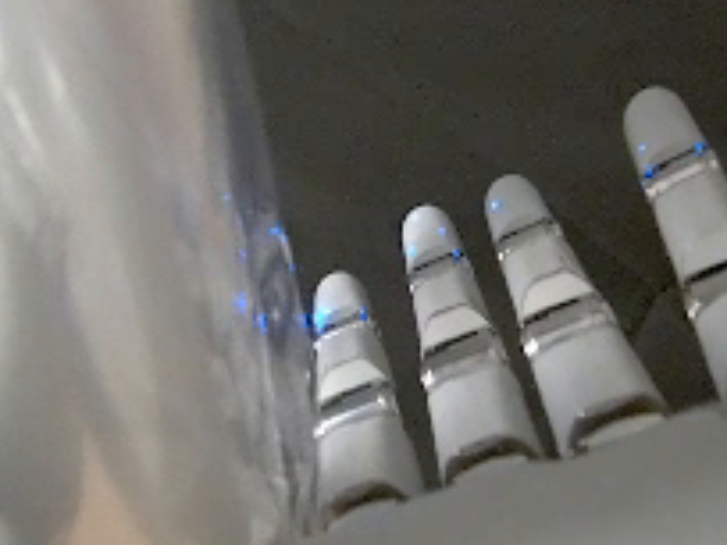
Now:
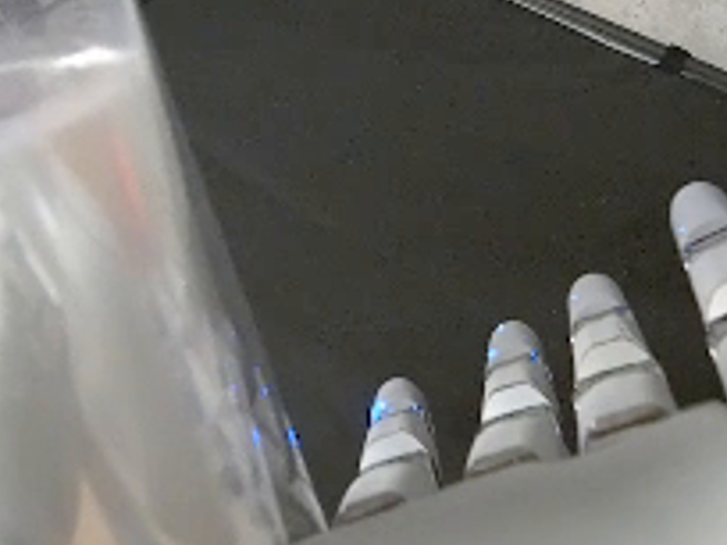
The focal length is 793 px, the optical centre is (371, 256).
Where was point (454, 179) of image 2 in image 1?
out of view
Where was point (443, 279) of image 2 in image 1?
[416, 90]
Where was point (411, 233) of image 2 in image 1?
[386, 38]
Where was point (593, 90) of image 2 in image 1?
out of view
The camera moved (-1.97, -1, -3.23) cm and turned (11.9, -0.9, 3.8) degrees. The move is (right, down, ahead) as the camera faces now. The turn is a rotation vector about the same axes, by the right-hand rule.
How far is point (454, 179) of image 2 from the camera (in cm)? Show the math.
Match in image 1: out of view, so can't triangulate
Depth: about 77.2 cm
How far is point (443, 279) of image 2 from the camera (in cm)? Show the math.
Match in image 1: (416, 90)
Lens distortion: small, but non-square pixels can throw off triangulation
Depth: about 70.0 cm
